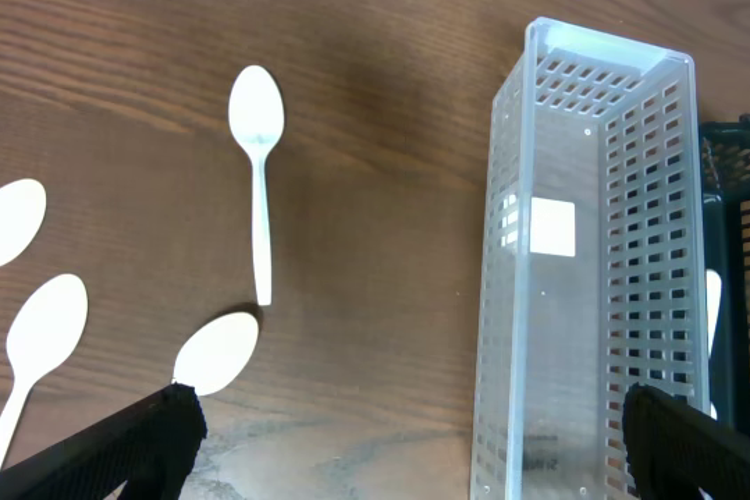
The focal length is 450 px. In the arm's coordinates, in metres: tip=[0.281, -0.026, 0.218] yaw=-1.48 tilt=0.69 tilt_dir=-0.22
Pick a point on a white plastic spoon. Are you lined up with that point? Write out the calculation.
White plastic spoon: pixel (0, 227)
Where the gripper would land if lowered straight down: (324, 360)
Error right in the image ~ -0.206 m
Error up in the image ~ 0.081 m
Image right, in the arm's axes = (cos(yaw), sin(yaw)) = (cos(-1.48), sin(-1.48)) = (0.091, -0.996)
Image up, in the arm's axes = (-sin(yaw), cos(yaw)) = (0.996, 0.091)
Move = error right * image right + error up * image up = -0.206 * (0.091, -0.996) + 0.081 * (0.996, 0.091) = (0.062, 0.213) m
New position = tip + move = (0.281, -0.026) + (0.062, 0.213) = (0.343, 0.187) m
Length of the move = sqrt(0.062**2 + 0.213**2) = 0.222 m
Lined up (within 0.02 m)? 0.222 >= 0.02, so no
